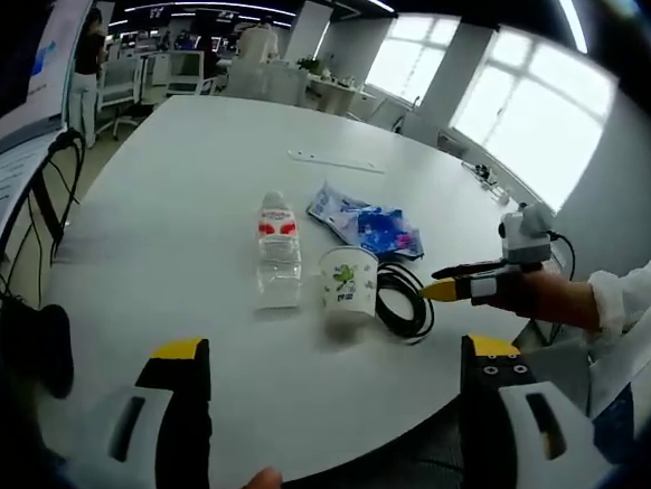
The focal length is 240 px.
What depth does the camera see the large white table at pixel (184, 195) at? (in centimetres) around 33.4 cm
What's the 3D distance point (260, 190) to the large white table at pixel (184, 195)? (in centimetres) around 13.8 cm
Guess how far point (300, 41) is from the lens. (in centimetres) around 411.4 cm
